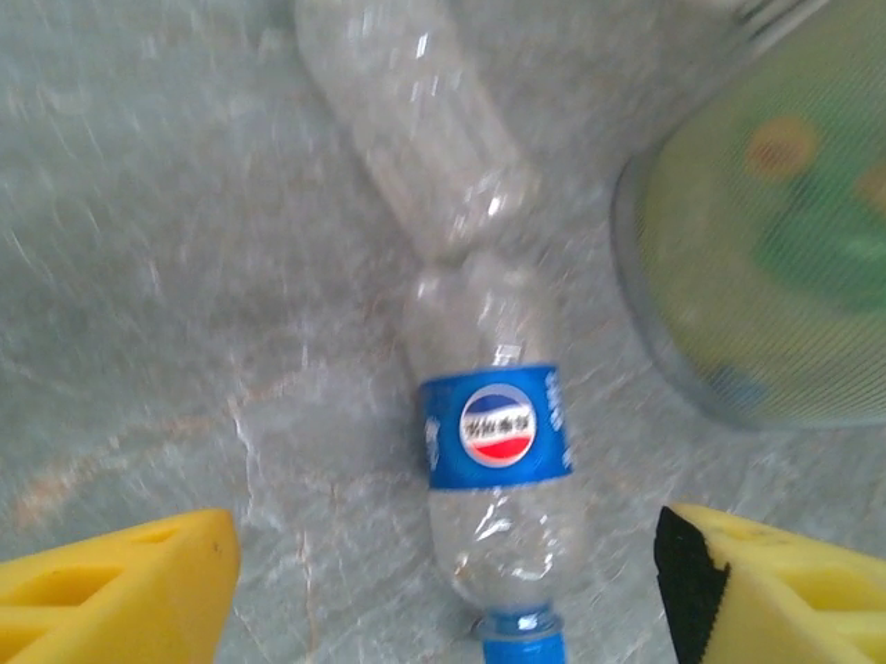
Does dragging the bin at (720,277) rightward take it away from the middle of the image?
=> yes
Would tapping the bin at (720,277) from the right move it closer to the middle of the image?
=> yes
